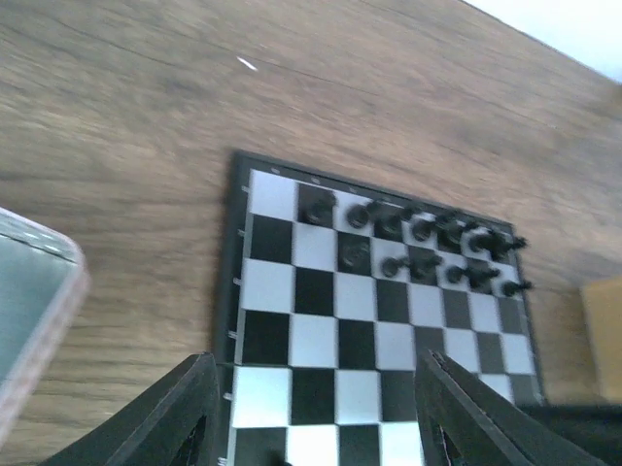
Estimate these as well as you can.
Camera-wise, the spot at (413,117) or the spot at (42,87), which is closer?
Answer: The spot at (42,87).
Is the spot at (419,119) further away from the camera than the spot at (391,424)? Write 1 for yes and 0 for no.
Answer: 1
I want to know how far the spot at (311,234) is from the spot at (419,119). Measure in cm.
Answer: Roughly 20.4 cm.
